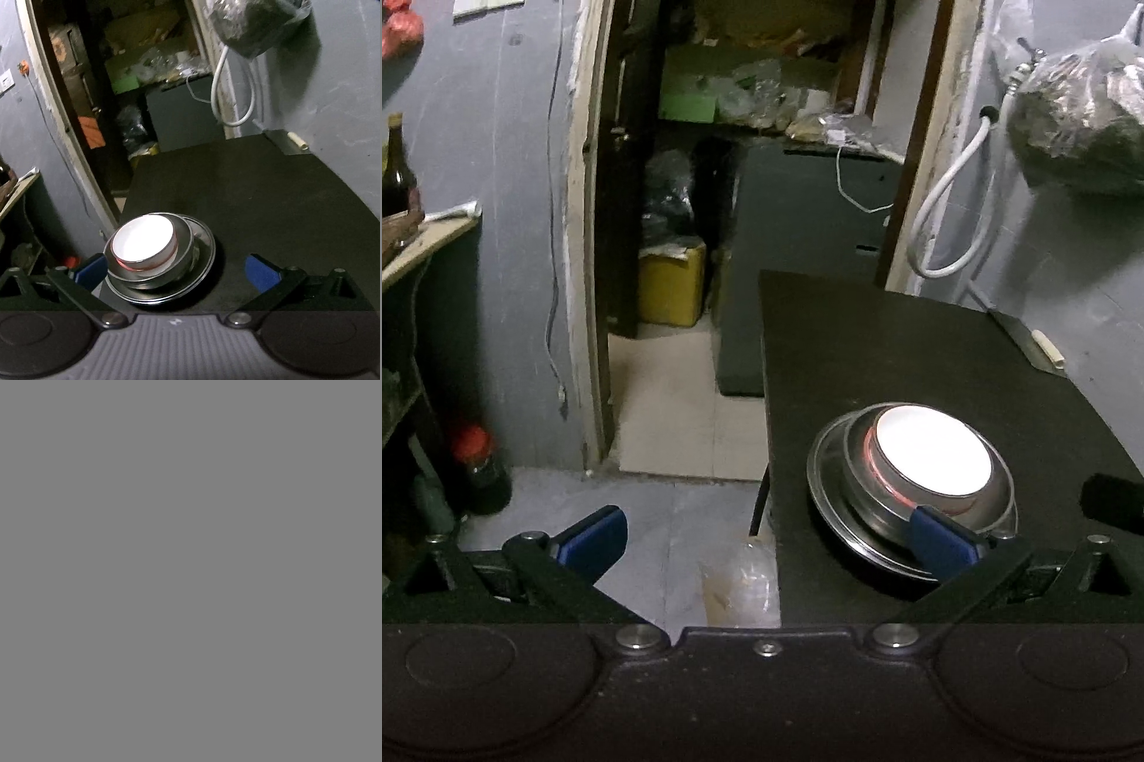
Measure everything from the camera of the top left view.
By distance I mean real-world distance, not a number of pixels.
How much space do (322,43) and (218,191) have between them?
0.400 metres

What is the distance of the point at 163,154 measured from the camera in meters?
0.679

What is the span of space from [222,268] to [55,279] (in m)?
0.258

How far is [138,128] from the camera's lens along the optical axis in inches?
71.79

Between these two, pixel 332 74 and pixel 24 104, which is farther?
pixel 24 104

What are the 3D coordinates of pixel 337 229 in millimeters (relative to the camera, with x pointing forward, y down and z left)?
(295, 62, -246)

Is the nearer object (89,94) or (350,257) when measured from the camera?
(350,257)

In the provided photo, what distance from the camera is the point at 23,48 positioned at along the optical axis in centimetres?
58.5

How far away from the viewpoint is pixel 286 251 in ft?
0.950

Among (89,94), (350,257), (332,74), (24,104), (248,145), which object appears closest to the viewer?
(350,257)

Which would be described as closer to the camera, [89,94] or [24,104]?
[24,104]

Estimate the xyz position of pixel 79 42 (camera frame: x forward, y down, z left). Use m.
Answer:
(1.214, -1.154, 0.812)

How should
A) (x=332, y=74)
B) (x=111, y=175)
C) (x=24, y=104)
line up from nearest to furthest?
1. (x=332, y=74)
2. (x=24, y=104)
3. (x=111, y=175)

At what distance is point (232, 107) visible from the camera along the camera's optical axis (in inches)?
34.31

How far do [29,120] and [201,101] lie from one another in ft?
3.095

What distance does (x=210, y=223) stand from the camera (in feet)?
1.236

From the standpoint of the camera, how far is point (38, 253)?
3.213 ft

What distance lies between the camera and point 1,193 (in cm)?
70.7

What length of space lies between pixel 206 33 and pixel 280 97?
42.5 centimetres

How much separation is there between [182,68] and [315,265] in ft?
4.658

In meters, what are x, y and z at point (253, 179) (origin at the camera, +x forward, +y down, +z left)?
(0.467, -0.024, -0.140)

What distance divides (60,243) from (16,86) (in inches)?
38.14

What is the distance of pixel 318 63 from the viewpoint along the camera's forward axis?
0.345m
